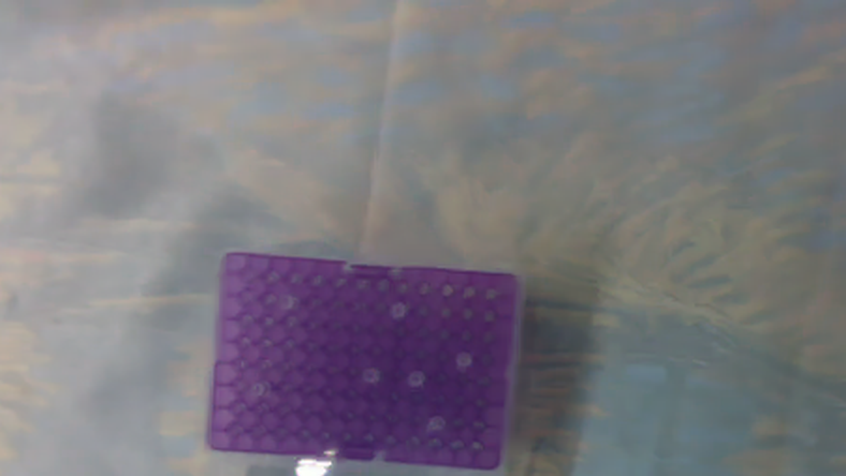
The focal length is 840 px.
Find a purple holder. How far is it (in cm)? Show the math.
Position in the image: (364, 373)
Endpoints: (217, 350), (513, 374)
Apparent size = √((513 - 217)² + (374 - 350)²) = 297 px
Real size ≈ 11.8 cm
Distance from the camera = focal length · real size / apparent size = 840 · 11.8 / 297 = 33.4 cm
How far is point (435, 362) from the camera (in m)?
0.336
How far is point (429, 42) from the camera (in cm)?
37.3
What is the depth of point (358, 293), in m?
0.335
